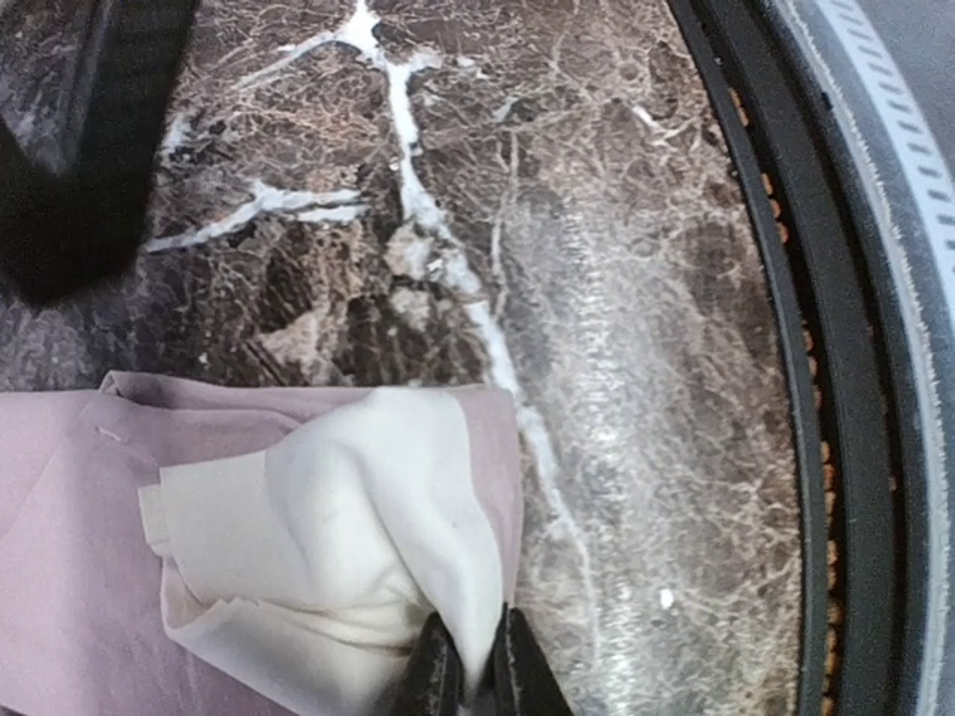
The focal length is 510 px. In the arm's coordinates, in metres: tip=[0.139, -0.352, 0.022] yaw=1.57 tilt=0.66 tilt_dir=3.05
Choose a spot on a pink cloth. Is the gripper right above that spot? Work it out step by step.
Pink cloth: at (87, 649)
Where the gripper would land: (477, 631)
Offset right in the image ≈ -0.096 m
Offset up in the image ≈ -0.017 m
Image right, in the arm's axes = (cos(yaw), sin(yaw)) = (cos(1.57), sin(1.57)) = (0.001, 1.000)
Image up, in the arm's axes = (-sin(yaw), cos(yaw)) = (-1.000, 0.001)
Move = offset right · image right + offset up · image up = -0.096 · (0.001, 1.000) + (-0.017) · (-1.000, 0.001) = (0.017, -0.096) m
New position = tip + move = (0.139, -0.352) + (0.017, -0.096) = (0.156, -0.448) m
Distance to move = √(0.017² + (-0.096)²) = 0.097 m
Lined up (within 0.02 m)? 0.097 ≥ 0.02, so no
